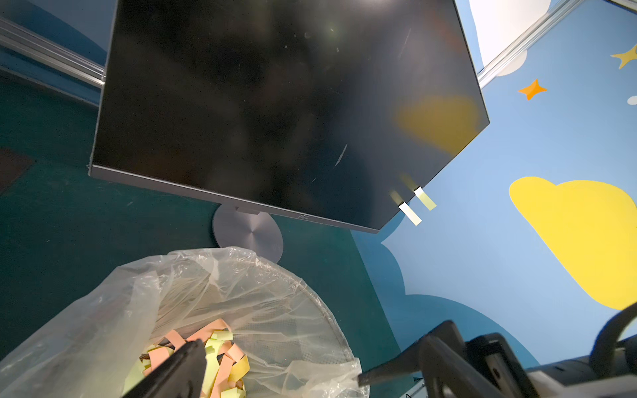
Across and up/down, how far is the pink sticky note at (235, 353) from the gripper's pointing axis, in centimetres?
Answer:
left by 9.6 centimetres; down by 17.6 centimetres
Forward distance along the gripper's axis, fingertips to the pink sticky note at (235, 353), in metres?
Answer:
0.112 metres
